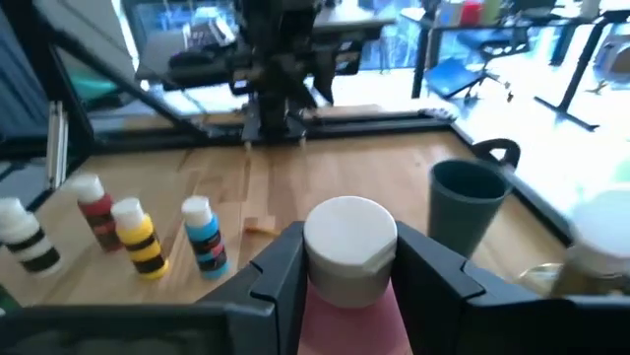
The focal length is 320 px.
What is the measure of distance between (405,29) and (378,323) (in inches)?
144.46

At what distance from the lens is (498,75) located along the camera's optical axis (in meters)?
3.33

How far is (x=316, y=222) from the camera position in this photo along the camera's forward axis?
9.4 cm

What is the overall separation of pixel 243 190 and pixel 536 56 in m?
4.15

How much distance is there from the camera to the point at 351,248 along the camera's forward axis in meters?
0.09

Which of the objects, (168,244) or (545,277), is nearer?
(545,277)

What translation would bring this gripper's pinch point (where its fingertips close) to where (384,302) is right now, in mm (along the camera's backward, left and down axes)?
(8, -10, 21)

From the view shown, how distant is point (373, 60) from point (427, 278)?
144.20 inches

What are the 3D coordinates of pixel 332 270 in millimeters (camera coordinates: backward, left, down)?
(-86, -3, 25)

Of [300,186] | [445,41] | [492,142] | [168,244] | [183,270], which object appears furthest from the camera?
[445,41]

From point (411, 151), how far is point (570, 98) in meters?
2.93

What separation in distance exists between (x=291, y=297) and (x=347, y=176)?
471 mm

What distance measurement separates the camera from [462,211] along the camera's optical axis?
32.2 cm

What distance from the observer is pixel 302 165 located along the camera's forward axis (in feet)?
1.87

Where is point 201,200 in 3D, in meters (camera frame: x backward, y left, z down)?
(-0.330, 0.124, 0.024)

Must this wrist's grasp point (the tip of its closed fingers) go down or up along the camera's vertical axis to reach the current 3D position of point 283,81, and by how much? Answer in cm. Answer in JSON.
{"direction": "up", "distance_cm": 13.4}

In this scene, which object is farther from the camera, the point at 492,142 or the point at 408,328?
the point at 492,142

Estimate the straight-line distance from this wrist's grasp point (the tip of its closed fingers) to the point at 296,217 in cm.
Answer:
35.0

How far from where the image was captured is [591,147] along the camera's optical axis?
2.21m

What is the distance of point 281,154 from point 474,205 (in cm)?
37.5

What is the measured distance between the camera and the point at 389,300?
0.335 ft

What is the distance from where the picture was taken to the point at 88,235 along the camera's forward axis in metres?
0.43

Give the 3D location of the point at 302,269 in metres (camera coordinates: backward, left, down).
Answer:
(-0.084, 0.005, 0.024)

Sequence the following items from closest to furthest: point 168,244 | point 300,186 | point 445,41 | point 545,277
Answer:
point 545,277, point 168,244, point 300,186, point 445,41

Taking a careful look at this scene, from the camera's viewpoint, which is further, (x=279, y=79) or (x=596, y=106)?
(x=596, y=106)

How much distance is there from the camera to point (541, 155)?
7.124 ft

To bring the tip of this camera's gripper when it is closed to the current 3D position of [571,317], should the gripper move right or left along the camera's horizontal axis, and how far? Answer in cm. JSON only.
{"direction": "right", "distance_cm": 1.8}
